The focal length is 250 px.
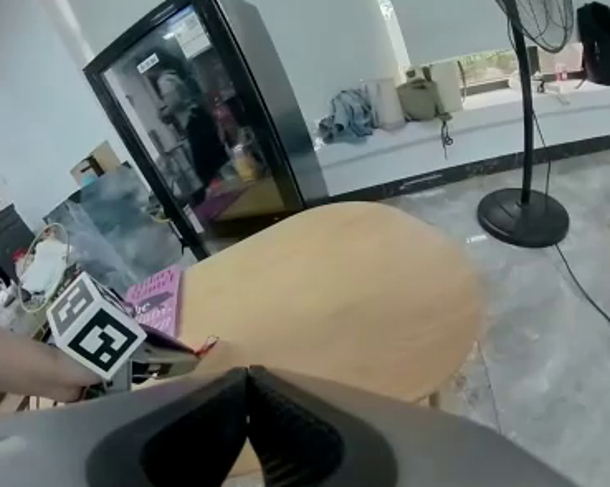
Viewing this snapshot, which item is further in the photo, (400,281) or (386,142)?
(386,142)

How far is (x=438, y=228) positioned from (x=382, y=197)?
41.4cm

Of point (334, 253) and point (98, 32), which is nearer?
point (334, 253)

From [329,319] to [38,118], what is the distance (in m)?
2.451

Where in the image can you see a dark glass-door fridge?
(200, 103)

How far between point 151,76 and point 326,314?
2.124ft

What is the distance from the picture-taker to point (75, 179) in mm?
1461

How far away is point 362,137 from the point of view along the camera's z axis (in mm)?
1253

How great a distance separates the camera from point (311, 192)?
783 mm

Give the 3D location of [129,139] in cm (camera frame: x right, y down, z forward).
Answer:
(-45.6, -28.9, 53.8)

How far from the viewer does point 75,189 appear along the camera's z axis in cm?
151.4

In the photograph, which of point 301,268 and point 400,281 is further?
point 301,268

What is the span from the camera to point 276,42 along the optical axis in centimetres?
117.3

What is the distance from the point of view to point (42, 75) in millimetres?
956

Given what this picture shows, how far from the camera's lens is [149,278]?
572 millimetres

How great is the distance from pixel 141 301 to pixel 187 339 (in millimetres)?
195

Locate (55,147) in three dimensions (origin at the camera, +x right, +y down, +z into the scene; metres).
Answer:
(-1.918, -0.799, 1.297)

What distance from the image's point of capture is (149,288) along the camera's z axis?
537 millimetres
